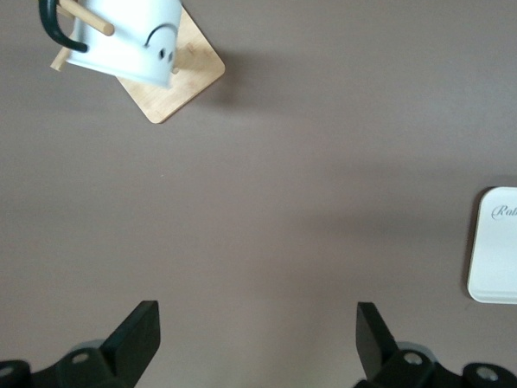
**Is the cup less than 600 mm from the gripper's fingertips?**
Yes

